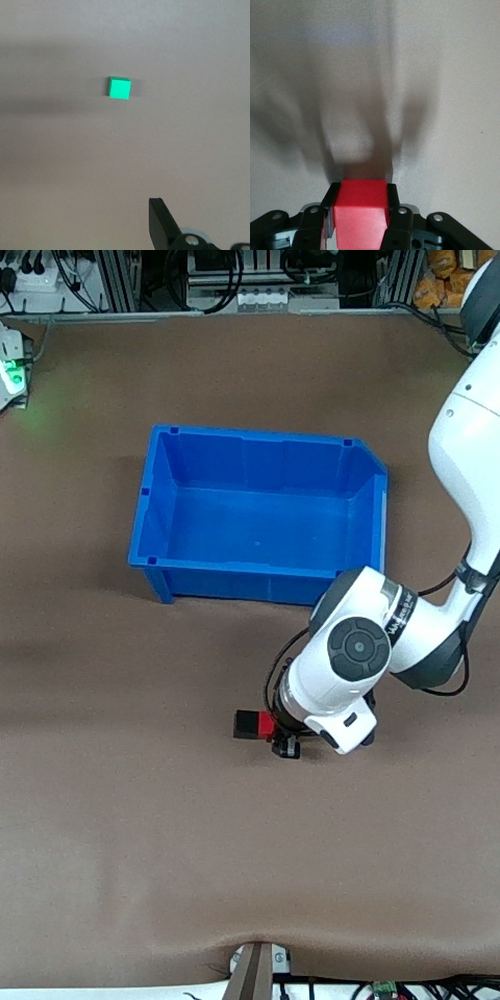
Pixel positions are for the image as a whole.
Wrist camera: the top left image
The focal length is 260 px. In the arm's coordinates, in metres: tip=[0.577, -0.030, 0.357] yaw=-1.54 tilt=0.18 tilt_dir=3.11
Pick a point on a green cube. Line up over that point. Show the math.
Green cube: at (119, 88)
Going straight down, the gripper lands at: (84, 84)
Gap right in the picture: about 0.066 m
Gap up in the picture: about -0.001 m
Picture right, in the arm's axes = (cos(yaw), sin(yaw)) = (cos(-1.54), sin(-1.54)) = (0.031, -1.000)
Picture up, in the arm's axes = (-sin(yaw), cos(yaw)) = (1.000, 0.031)
Move = gap right * picture right + gap up * picture up = 0.066 * (0.031, -1.000) + (-0.001) * (1.000, 0.031) = (0.001, -0.066) m
Target = tip + move = (0.577, -0.030) + (0.001, -0.066) = (0.578, -0.096) m
Length of the move = sqrt(0.001^2 + (-0.066)^2) = 0.066 m
Lined up already (within 0.02 m)? 0.066 >= 0.02, so no
